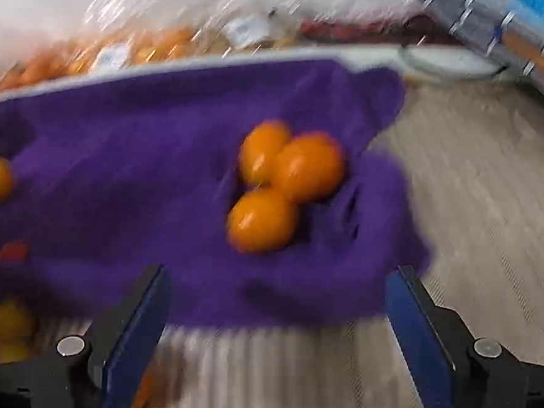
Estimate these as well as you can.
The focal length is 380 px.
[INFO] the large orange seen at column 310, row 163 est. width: 1.4 in
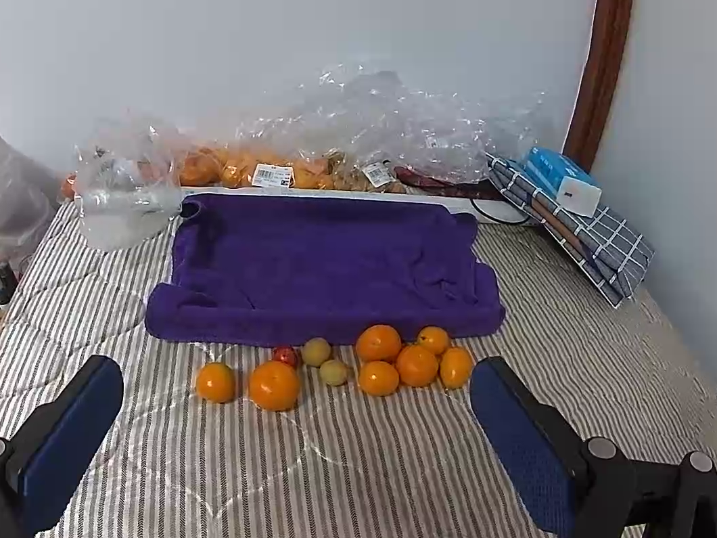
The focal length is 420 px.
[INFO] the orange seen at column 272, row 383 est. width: 1.6 in
